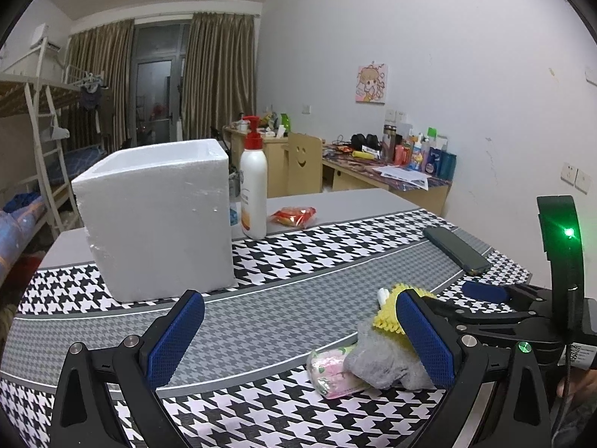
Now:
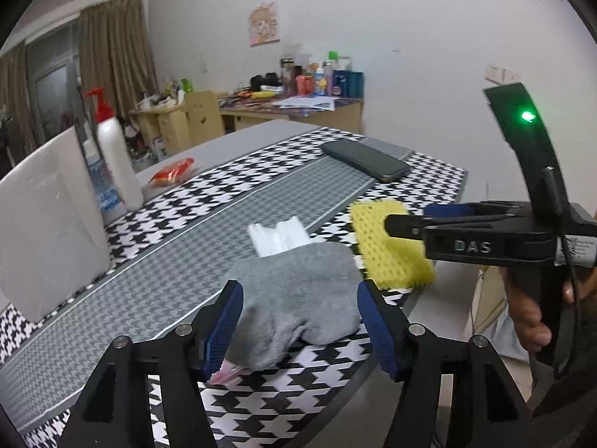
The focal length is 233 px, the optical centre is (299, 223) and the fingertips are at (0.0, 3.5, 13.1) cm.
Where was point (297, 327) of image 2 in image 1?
[402, 370]
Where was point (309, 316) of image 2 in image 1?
[409, 365]
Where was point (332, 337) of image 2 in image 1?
[421, 385]
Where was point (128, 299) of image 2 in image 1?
[256, 321]
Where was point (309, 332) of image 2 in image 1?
[406, 377]
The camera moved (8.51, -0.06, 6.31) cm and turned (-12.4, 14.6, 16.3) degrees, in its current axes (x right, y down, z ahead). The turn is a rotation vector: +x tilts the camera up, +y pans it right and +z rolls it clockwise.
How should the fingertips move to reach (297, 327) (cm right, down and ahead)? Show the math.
Match in image 1: (402, 370)
Lens distortion: too large to triangulate
Depth ~ 13.8 cm
Right of the camera ~ -0.2 cm
Down from the camera ~ 6.6 cm
From the fingertips = (right, down, depth) - fingertips = (-0.2, 6.6, 13.8) - (0.0, 3.5, 13.1) = (-0.2, 3.1, 0.7) cm
Between the fingers? no
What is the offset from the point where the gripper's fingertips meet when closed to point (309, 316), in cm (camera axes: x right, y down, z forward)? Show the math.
Match in image 1: (409, 365)
Lens distortion: too large to triangulate
Depth ~ 14.6 cm
Right of the camera ~ 0.6 cm
Down from the camera ~ 6.2 cm
From the fingertips = (right, down, depth) - fingertips = (0.6, 6.2, 14.6) - (0.0, 3.5, 13.1) = (0.6, 2.7, 1.5) cm
Between the fingers? no
